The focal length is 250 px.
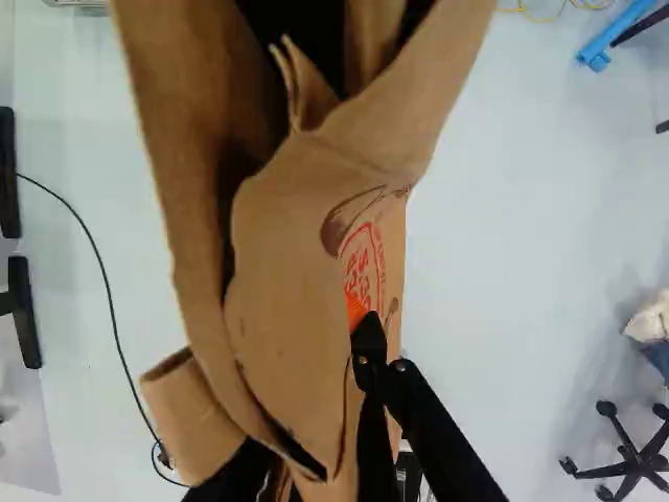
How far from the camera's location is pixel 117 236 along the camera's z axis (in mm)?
1143

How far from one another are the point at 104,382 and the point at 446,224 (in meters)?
1.901

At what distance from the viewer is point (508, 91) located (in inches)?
39.71

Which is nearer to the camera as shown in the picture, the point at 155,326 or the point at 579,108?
the point at 579,108

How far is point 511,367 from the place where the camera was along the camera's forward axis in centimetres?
124.1

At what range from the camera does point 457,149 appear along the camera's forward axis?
1056 millimetres

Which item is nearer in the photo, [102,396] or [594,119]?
[594,119]

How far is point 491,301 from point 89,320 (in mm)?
1976

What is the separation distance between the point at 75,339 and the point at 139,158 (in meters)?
0.982

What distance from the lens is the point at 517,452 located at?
4.361ft

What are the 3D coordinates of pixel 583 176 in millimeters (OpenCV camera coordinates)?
(1048, -371, 1067)

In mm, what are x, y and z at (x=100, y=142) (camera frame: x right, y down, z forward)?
(-1071, -521, 1069)

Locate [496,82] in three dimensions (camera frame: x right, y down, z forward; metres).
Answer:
(0.621, -0.731, 1.003)

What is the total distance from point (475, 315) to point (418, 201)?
61.2 centimetres

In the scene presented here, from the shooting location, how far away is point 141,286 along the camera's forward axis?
1183 millimetres

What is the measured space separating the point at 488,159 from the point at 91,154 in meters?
1.745

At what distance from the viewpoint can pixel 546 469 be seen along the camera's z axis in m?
1.349

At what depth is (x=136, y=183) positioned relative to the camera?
43.29 inches

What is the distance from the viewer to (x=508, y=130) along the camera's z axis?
1.038 meters

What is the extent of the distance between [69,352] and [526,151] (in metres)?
2.397

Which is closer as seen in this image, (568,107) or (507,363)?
(568,107)
